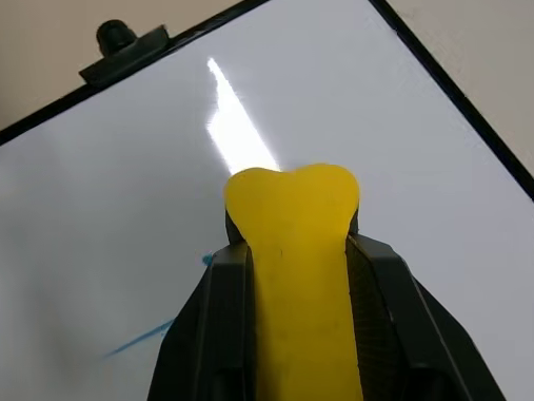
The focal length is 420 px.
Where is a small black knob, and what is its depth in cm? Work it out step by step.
Pixel: (113, 35)
Edge pixels: (99, 44), (128, 27)
Size in the image = √((128 - 99)² + (44 - 27)²) = 34 px
Actual size ≈ 1.2 cm
Distance = focal length × actual size / size in the image = 420 × 1.2 / 34 = 14.8 cm
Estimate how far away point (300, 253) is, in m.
0.09
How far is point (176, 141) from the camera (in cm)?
13.5
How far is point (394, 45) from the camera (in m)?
0.14
